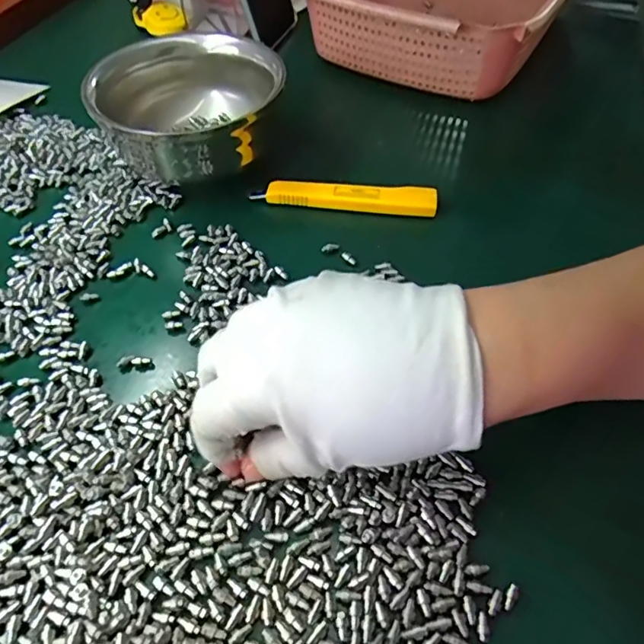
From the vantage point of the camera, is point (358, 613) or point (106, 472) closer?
point (358, 613)

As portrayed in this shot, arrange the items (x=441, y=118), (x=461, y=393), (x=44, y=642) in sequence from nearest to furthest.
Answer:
(x=461, y=393)
(x=44, y=642)
(x=441, y=118)

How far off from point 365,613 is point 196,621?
0.215 feet

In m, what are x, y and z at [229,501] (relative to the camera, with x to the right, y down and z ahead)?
(-0.041, 0.079, 0.231)

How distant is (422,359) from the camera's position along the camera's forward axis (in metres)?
0.179

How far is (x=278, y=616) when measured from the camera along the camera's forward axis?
0.666 feet

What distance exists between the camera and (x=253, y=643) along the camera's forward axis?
0.198 metres

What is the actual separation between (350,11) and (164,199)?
209 millimetres

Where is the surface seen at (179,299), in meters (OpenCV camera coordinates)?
(-0.083, -0.013, 0.303)

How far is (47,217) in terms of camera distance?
34.9 cm

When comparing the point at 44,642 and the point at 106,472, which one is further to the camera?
the point at 106,472

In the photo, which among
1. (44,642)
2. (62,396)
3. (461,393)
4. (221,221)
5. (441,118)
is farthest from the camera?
(441,118)

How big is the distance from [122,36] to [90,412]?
1.397 ft

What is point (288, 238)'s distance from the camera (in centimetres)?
33.6

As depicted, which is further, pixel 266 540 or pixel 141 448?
pixel 141 448

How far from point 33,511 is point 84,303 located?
4.83 inches

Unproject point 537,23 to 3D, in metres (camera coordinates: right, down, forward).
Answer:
(0.147, -0.204, 0.359)

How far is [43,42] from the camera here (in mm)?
518

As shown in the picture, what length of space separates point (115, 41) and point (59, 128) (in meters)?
0.164

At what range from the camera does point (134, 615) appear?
203 mm

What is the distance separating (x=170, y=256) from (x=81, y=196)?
0.090 metres

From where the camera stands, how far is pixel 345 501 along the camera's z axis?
0.746 feet

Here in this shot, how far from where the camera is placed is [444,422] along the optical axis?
18.0cm
